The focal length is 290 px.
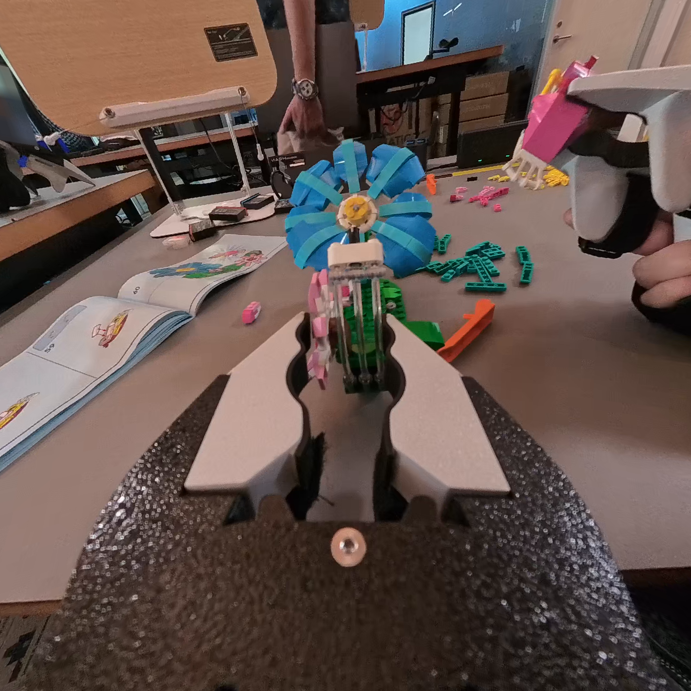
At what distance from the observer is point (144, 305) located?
0.928 ft

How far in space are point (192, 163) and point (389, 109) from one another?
1.88 metres

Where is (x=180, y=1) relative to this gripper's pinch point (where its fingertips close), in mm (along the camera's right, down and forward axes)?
(-233, -472, 258)

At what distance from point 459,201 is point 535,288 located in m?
0.25

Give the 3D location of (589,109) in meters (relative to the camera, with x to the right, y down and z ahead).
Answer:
(0.118, -0.114, 0.140)

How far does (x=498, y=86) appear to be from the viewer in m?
3.14

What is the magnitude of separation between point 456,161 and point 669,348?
1.937ft

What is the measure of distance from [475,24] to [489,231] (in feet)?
13.40

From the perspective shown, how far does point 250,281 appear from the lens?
32.5 cm

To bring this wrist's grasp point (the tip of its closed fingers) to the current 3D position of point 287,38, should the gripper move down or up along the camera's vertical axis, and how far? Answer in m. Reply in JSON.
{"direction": "up", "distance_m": 1.101}

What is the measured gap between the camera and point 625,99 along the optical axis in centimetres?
13.3

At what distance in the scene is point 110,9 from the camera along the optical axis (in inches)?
15.04

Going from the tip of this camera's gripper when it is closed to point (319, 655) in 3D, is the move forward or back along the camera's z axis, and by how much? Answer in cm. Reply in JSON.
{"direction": "back", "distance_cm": 11.3}

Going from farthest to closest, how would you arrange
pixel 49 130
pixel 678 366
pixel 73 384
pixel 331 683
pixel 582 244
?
1. pixel 49 130
2. pixel 73 384
3. pixel 582 244
4. pixel 678 366
5. pixel 331 683

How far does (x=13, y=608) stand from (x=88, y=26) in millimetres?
615

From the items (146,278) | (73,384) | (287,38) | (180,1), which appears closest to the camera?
(73,384)

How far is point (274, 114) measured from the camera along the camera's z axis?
4.341ft

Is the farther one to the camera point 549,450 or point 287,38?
point 287,38

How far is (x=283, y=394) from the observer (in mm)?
86

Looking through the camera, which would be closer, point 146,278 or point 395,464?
point 395,464

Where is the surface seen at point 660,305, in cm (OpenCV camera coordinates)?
(18.4, -2.3, 16.9)

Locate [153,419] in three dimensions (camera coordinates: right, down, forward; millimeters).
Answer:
(-127, 49, 192)

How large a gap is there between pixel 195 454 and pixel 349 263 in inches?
3.51

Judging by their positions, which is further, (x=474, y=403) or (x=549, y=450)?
(x=549, y=450)

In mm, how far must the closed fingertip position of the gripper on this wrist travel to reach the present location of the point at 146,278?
298

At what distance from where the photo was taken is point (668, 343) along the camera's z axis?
179 mm

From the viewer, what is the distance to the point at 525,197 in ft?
1.32
